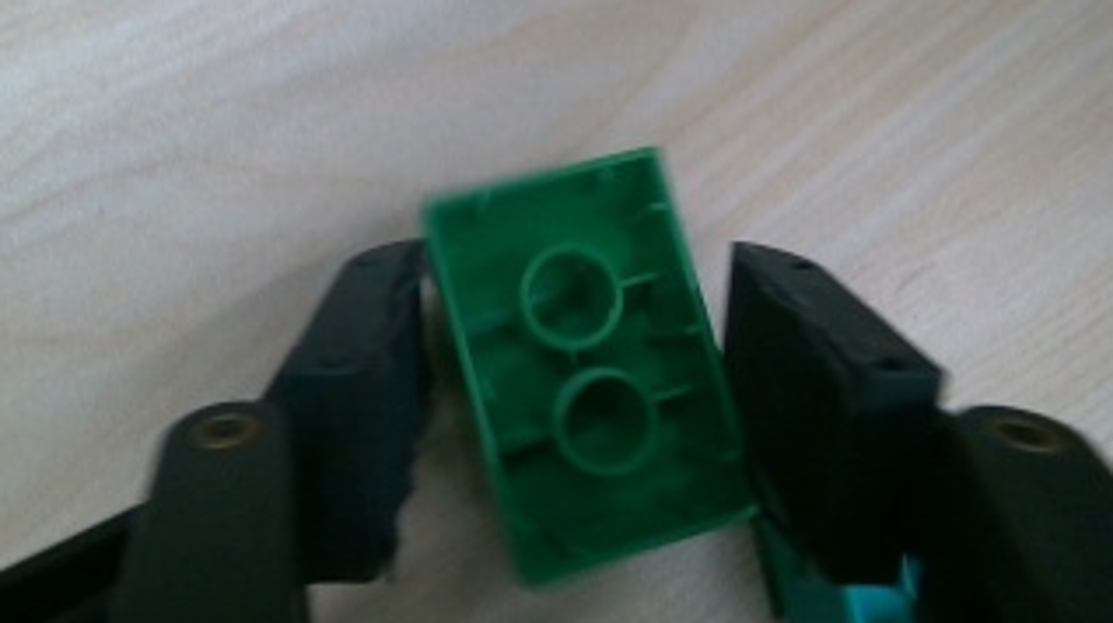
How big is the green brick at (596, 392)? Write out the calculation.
True size ≈ 4.9 cm
Opposite edges: (535, 175), (641, 548)
Apparent size = √((641 − 535)² + (548 − 175)²) = 388 px
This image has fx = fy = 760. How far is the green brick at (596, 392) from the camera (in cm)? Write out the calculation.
Depth = focal length × true size ÷ apparent size = 760 × 4.9 ÷ 388 = 9.6 cm
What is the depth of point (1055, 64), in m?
0.137
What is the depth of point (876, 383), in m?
0.068
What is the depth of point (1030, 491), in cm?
6.0
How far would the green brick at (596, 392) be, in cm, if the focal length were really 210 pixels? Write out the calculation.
Depth = focal length × true size ÷ apparent size = 210 × 4.9 ÷ 388 = 2.7 cm
